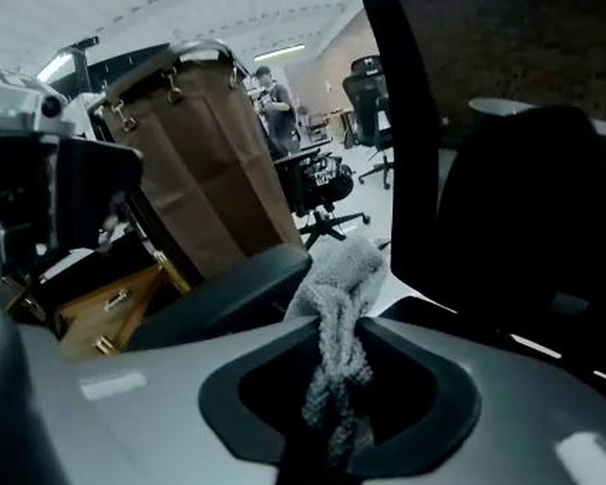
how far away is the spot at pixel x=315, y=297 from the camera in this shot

It's about 107 mm away.

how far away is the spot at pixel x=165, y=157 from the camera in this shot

It's about 416 mm away.

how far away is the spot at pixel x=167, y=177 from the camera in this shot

It's about 435 mm away.

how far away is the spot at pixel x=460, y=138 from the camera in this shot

It's about 161 mm away.

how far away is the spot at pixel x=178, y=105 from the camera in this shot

It's about 361 mm away.

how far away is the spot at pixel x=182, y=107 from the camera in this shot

It's about 365 mm away.

